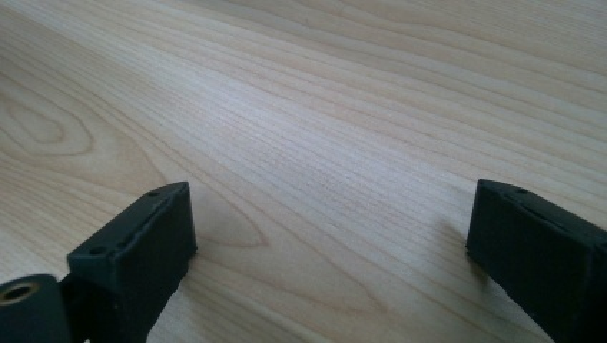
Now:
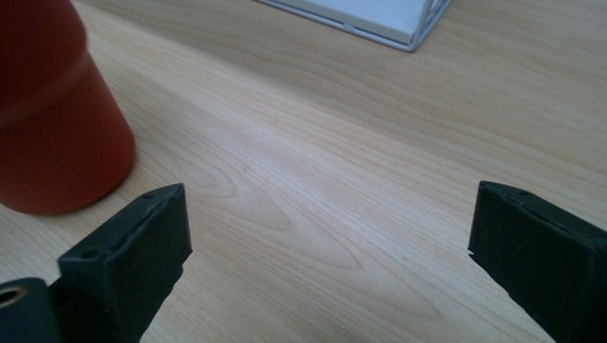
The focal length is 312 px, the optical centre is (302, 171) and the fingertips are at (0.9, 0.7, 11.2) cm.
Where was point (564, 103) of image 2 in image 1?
out of view
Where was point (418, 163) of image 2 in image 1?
[364, 86]
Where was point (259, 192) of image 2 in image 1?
[127, 143]
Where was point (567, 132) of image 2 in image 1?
[578, 28]
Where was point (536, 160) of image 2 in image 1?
[532, 70]
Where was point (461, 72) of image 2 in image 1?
out of view
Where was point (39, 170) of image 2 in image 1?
out of view
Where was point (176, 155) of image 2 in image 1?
[12, 99]
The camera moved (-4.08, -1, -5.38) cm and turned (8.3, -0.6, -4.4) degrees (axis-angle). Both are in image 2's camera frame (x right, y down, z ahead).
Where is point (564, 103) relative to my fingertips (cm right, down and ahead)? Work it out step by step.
Match in image 1: out of view, so can't triangulate
Estimated depth ~ 22.4 cm
Right of the camera ~ 19.0 cm
Down from the camera ~ -4.9 cm
Offset = (right, down, depth) - fingertips = (19.0, -4.9, 22.4) - (0.9, 0.7, 11.2) = (18.1, -5.6, 11.2) cm
Between the fingers? no
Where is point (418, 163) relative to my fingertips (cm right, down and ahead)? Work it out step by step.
Match in image 1: (364, 86)
Lens distortion: small
Without the rotation = (364, 86) rotated by (-8.3, 0.6, 4.4) degrees = (370, 138)
Shift in x = 370 - 418 = -48 px
Pixels from centre = 370 - 302 = 68 px
Depth = (focal length * move right - pixels from centre * move ahead) / shift = (312 * (-4.08) - 68 * (-5.38)) / (-48) = (-1272.96 - (-365.84)) / (-48) = -907.12 / (-48) = 18.9 cm
Right of the camera = (x - centre x) * depth / focal length = (418 - 302) * 18.9 / 312 = 7.0 cm
Down from the camera = (y - centre y) * depth / focal length = (163 - 171) * 18.9 / 312 = -0.5 cm
Offset = (right, down, depth) - fingertips = (7.0, -0.5, 18.9) - (0.9, 0.7, 11.2) = (6.1, -1.2, 7.7) cm
Between the fingers? no
